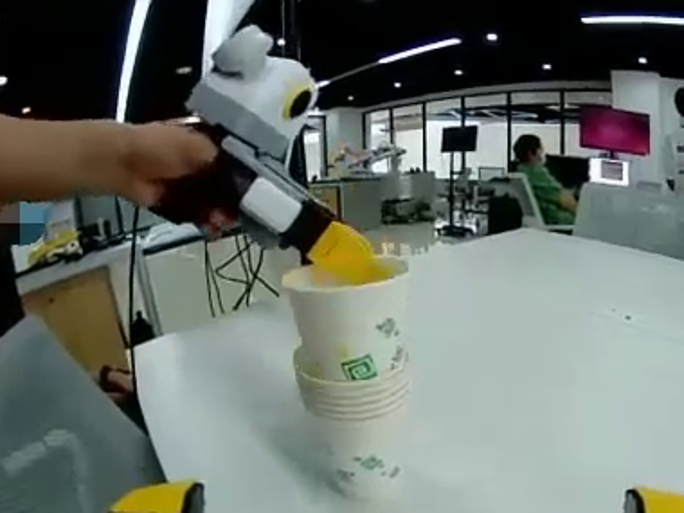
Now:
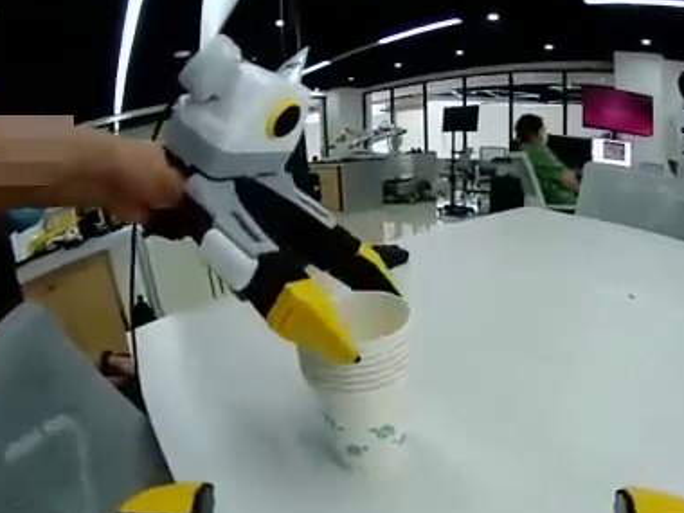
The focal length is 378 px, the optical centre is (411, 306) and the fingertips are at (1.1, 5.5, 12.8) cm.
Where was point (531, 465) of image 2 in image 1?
[529, 483]
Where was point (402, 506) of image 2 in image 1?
out of view
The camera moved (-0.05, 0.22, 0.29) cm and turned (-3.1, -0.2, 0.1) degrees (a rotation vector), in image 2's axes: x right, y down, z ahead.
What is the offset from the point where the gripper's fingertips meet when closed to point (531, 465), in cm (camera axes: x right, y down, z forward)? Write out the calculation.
Same point in image 1: (529, 483)
Lens distortion: too large to triangulate
Estimated depth ≈ 25.2 cm
Right of the camera ≈ 8.9 cm
Down from the camera ≈ 11.7 cm
From the fingertips = (right, down, depth) − fingertips = (8.9, 11.7, 25.2) − (1.1, 5.5, 12.8) = (7.8, 6.2, 12.4) cm
Between the fingers? no
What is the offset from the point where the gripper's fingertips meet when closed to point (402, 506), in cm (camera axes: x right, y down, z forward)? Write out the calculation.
Same point in image 1: out of view, so can't triangulate
Estimated depth ≈ 22.5 cm
Right of the camera ≈ -0.6 cm
Down from the camera ≈ 13.2 cm
From the fingertips = (right, down, depth) − fingertips = (-0.6, 13.2, 22.5) − (1.1, 5.5, 12.8) = (-1.7, 7.7, 9.7) cm
Between the fingers? no
